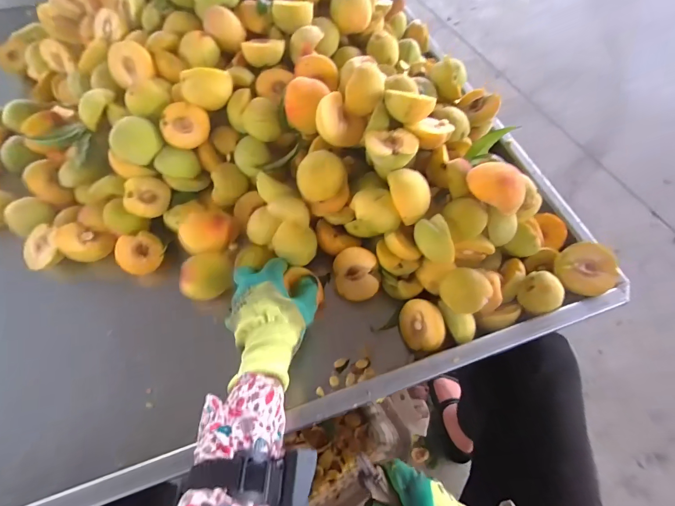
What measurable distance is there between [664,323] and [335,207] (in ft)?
3.742

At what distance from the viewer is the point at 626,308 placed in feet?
3.435

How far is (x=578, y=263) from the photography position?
43.8 cm

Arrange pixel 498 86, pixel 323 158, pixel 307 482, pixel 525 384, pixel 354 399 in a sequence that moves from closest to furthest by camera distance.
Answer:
pixel 307 482 → pixel 354 399 → pixel 323 158 → pixel 525 384 → pixel 498 86

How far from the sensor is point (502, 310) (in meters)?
0.427

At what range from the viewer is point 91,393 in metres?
0.550

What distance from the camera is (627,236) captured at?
1.056 metres

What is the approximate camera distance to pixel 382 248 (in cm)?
44.2

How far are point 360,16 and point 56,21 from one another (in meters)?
0.531

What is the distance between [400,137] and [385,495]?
393 mm

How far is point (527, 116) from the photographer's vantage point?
146.8cm

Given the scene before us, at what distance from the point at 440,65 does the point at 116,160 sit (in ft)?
1.582

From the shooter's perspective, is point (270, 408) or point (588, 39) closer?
point (270, 408)

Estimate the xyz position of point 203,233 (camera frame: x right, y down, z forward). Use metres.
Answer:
(-0.182, -0.026, 0.450)

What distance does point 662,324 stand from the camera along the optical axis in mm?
982

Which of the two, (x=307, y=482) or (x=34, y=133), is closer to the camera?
(x=307, y=482)

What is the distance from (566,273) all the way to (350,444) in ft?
1.704

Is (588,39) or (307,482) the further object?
(588,39)

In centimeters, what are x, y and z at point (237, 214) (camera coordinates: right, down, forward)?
(-14.9, -5.7, 49.4)

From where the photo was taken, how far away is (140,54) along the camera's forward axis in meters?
0.477

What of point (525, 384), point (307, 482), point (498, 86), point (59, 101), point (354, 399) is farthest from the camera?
point (498, 86)

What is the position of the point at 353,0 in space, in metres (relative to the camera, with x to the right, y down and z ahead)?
(0.025, -0.404, 0.531)

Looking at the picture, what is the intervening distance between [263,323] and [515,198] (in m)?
0.319
